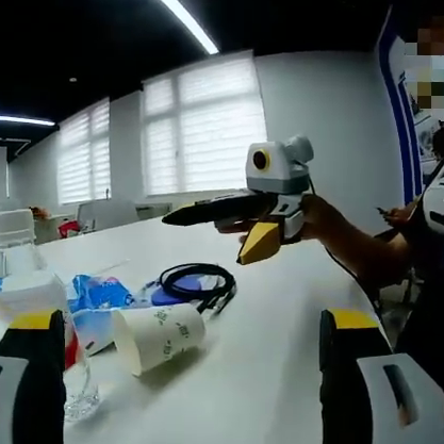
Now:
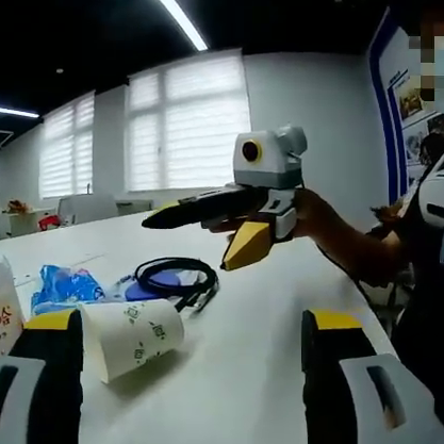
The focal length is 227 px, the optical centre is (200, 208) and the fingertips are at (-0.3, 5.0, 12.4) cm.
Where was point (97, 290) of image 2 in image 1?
[128, 296]
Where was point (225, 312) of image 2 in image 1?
[242, 313]
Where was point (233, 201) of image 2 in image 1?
[245, 204]
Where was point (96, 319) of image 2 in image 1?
[131, 322]
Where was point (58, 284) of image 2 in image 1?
[90, 292]
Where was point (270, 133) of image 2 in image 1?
[278, 143]
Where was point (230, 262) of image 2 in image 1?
[244, 257]
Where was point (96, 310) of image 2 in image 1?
[130, 314]
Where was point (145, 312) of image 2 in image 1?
[172, 315]
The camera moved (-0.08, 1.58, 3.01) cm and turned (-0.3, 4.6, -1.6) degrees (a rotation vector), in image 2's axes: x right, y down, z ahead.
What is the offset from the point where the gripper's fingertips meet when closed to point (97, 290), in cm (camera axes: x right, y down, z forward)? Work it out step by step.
Same point in image 1: (128, 296)
Lens distortion: too large to triangulate
Estimated depth ≈ 21.8 cm
Right of the camera ≈ -11.2 cm
Down from the camera ≈ 8.9 cm
Offset = (right, down, depth) − fingertips = (-11.2, 8.9, 21.8) − (-0.3, 5.0, 12.4) = (-10.9, 3.9, 9.4) cm
Between the fingers? no
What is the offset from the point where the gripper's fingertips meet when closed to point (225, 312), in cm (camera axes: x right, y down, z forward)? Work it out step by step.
Same point in image 1: (242, 313)
Lens distortion: too large to triangulate
Estimated depth ≈ 26.6 cm
Right of the camera ≈ 3.2 cm
Down from the camera ≈ 13.2 cm
Offset = (right, down, depth) − fingertips = (3.2, 13.2, 26.6) − (-0.3, 5.0, 12.4) = (3.5, 8.2, 14.2) cm
Between the fingers? no
